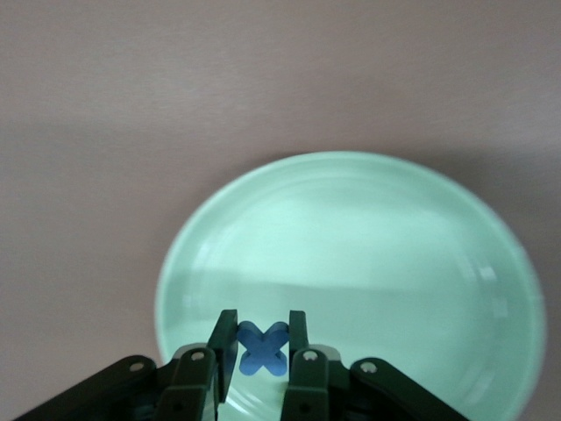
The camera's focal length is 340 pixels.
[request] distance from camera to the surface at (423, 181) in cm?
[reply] 16.2
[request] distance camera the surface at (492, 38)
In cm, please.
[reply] 16.3
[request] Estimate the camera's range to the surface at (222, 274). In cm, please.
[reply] 19.9
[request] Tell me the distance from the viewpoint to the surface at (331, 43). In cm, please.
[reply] 17.2
